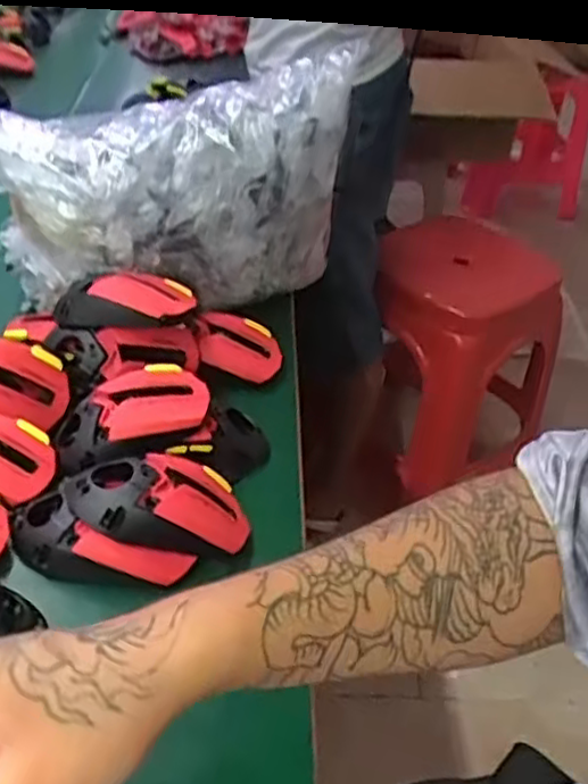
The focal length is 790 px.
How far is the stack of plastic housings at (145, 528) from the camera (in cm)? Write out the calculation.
Edges: (11, 523), (251, 523)
Actual span ≈ 15.4 cm
Span in pixels = 251 − 11 = 240 px
Distance from the camera = focal length × actual span ÷ span in pixels = 790 × 15.4 ÷ 240 = 50.7 cm
